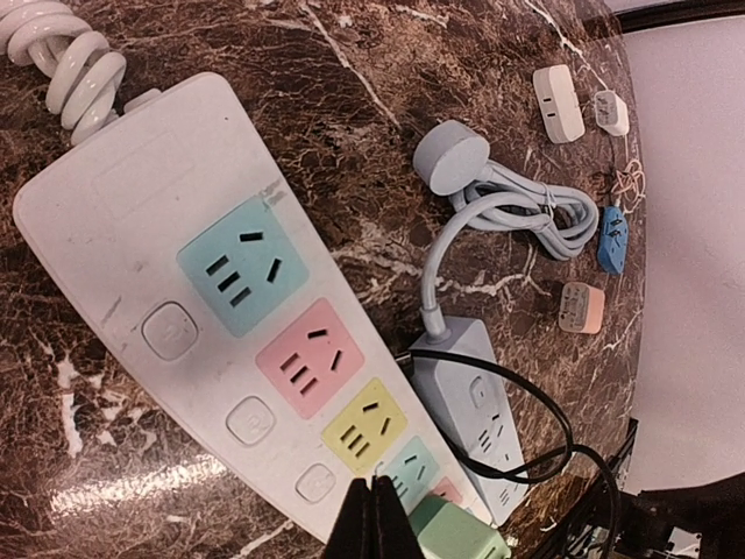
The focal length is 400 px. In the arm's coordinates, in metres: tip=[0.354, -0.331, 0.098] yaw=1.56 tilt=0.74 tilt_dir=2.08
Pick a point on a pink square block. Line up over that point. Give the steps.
Pink square block: at (311, 360)
Going straight down, the gripper lands at: (280, 426)
Offset right in the picture ~ 0.014 m
Offset up in the picture ~ 0.022 m
Picture right, in the arm's axes = (cos(yaw), sin(yaw)) = (cos(1.56), sin(1.56)) = (0.011, 1.000)
Picture up, in the arm's axes = (-sin(yaw), cos(yaw)) = (-1.000, 0.011)
Move = offset right * picture right + offset up * picture up = 0.014 * (0.011, 1.000) + 0.022 * (-1.000, 0.011) = (-0.022, 0.014) m
New position = tip + move = (0.354, -0.331) + (-0.022, 0.014) = (0.332, -0.317) m
Length of the move = sqrt((-0.022)**2 + 0.014**2) = 0.026 m
Lined up to begin with (within 0.02 m)? 0.026 >= 0.02, so no
